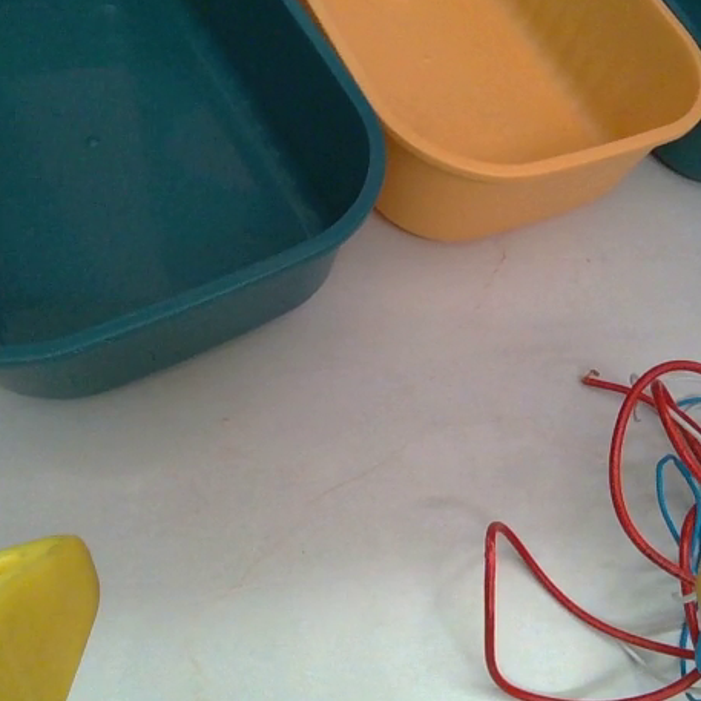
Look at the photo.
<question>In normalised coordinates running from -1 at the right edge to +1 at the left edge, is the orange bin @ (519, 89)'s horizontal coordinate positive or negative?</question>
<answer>negative</answer>
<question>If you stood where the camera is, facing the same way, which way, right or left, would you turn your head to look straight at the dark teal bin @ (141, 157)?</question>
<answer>left</answer>
